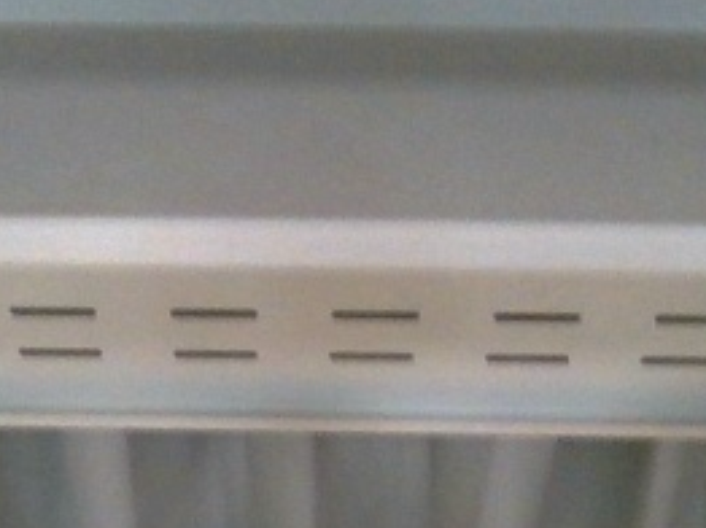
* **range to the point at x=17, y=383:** 55 centimetres
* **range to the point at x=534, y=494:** 69 centimetres
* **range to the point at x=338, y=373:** 57 centimetres
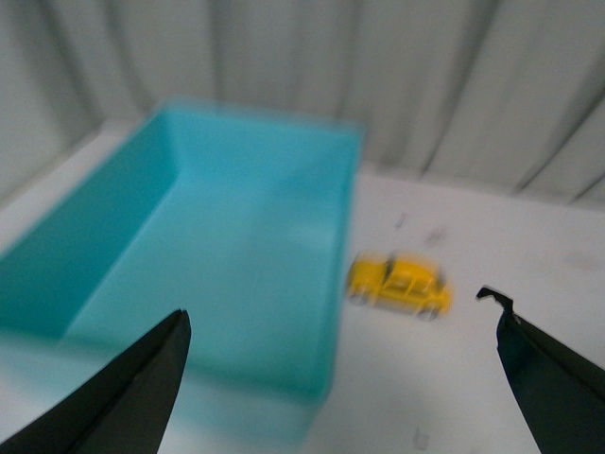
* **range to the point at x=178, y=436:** 28 centimetres
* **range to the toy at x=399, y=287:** 36 centimetres
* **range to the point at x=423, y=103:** 47 centimetres
